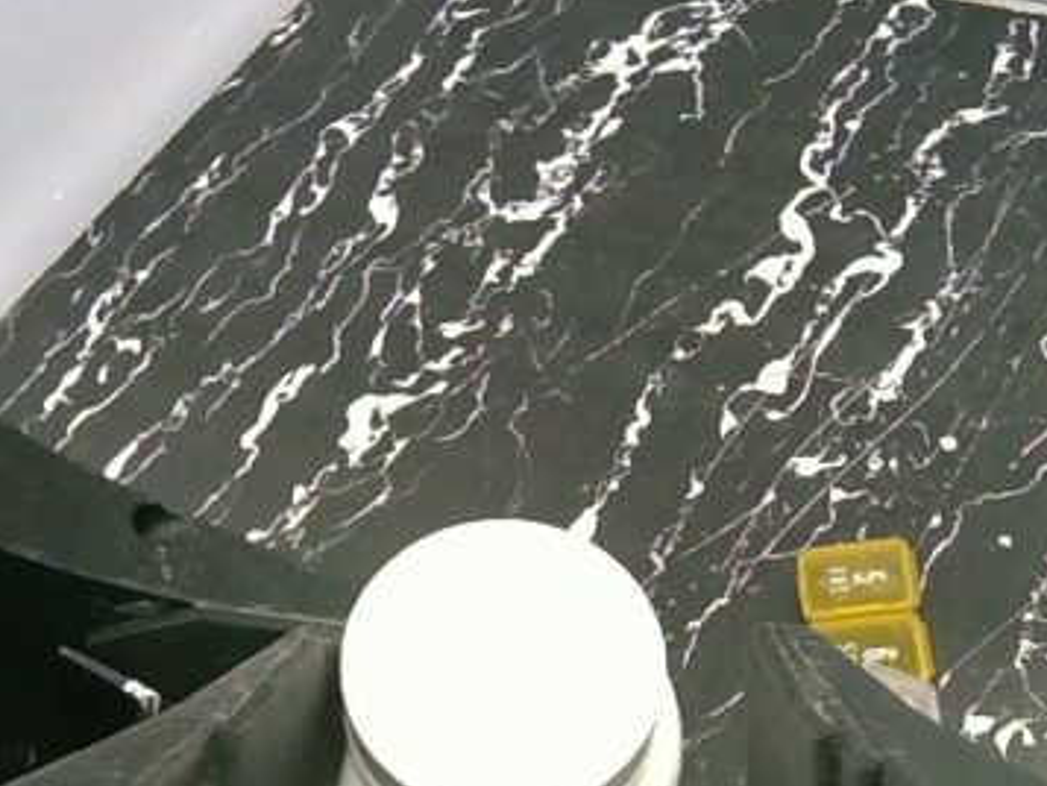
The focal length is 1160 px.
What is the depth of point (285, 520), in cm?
51.8
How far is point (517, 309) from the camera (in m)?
0.550
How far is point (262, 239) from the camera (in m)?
0.621
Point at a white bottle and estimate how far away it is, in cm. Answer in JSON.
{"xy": [511, 708], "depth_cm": 13.5}
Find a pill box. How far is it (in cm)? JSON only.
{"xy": [872, 576], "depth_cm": 41.1}
